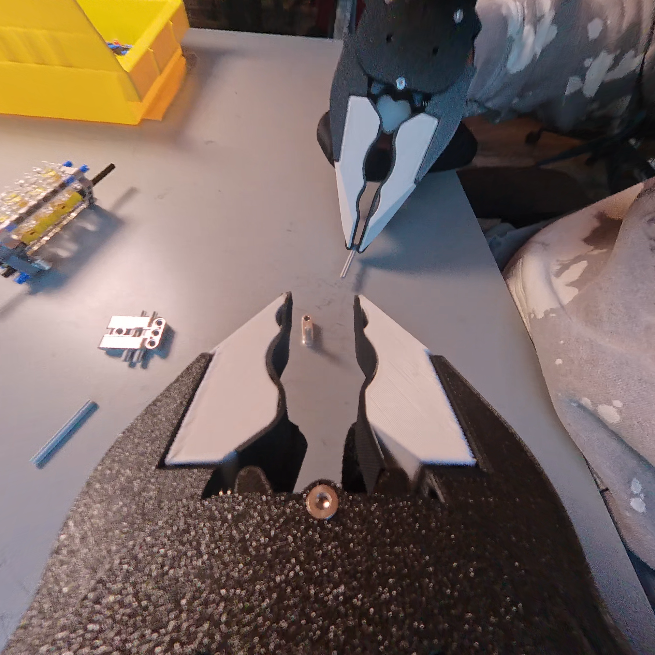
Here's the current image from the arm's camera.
<question>Now find how far the table at 230,230 is from point 396,359. Reply in plain English.</question>
<answer>About 21.9 centimetres, straight-line.</answer>
<question>Point 158,366 further away than point 100,234? Reply YES or NO.</question>
<answer>NO</answer>
<question>Let me know the depth of the table at 230,230. Reply in plain English.</question>
<answer>About 25.2 centimetres.</answer>
<question>What's the camera depth reading for point 578,60? Reply in plain English.</question>
<answer>Its depth is about 24.9 centimetres.</answer>
<question>Camera distance of point 550,109? Reply in plain English.</question>
<answer>Roughly 28.5 centimetres.</answer>
